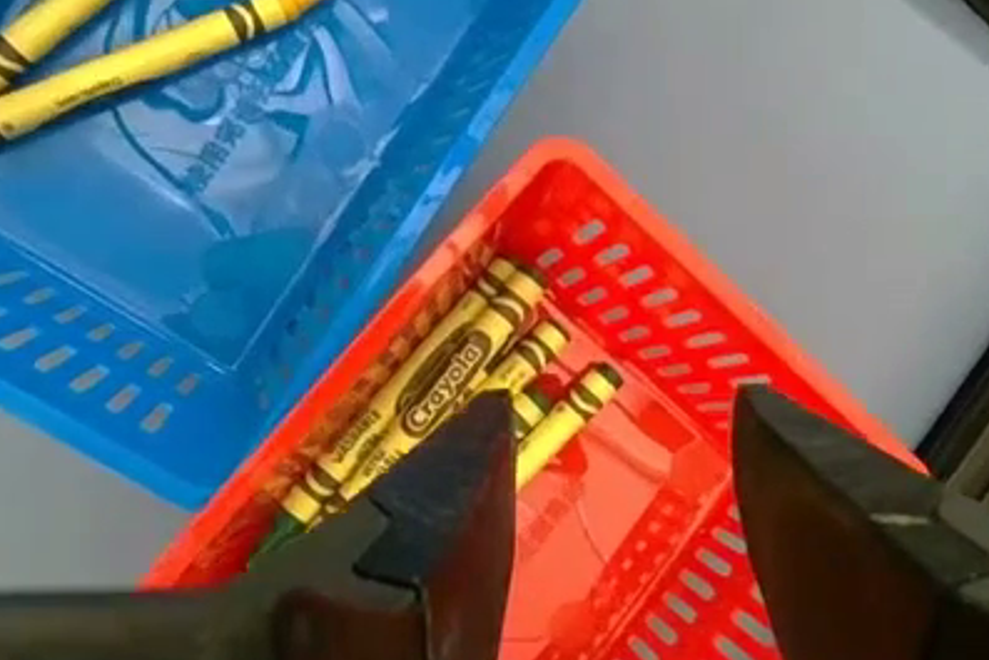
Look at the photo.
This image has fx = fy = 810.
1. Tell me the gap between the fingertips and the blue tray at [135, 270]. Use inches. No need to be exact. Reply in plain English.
The blue tray at [135, 270] is located 5in from the end effector's fingertips.
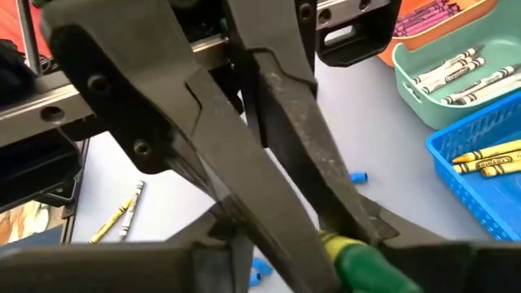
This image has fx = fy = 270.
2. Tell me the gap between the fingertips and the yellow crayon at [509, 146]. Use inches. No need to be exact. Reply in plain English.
The yellow crayon at [509, 146] is located 10in from the end effector's fingertips.
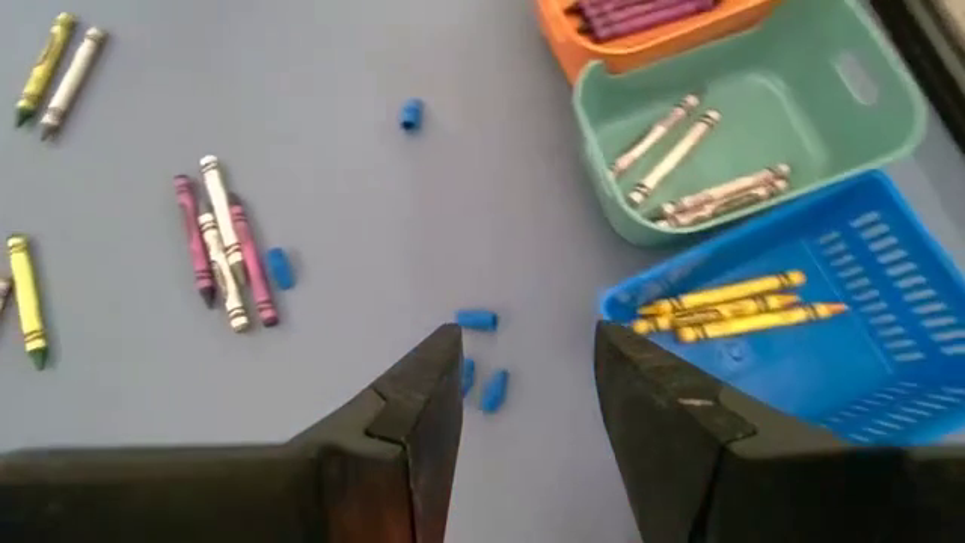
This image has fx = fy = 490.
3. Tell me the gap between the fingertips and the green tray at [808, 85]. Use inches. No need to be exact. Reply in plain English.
The green tray at [808, 85] is located 11in from the end effector's fingertips.
